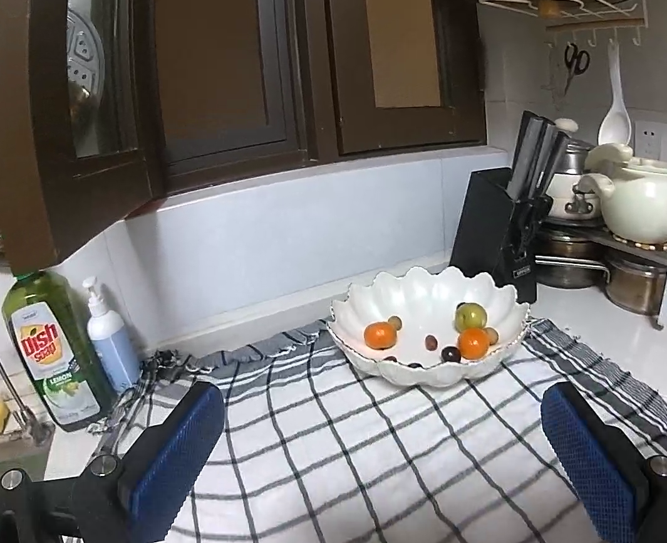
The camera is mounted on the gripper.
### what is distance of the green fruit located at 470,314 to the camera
0.533 m

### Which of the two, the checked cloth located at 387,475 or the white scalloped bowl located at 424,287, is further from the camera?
The white scalloped bowl

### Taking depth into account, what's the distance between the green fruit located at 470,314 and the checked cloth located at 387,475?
0.276 m

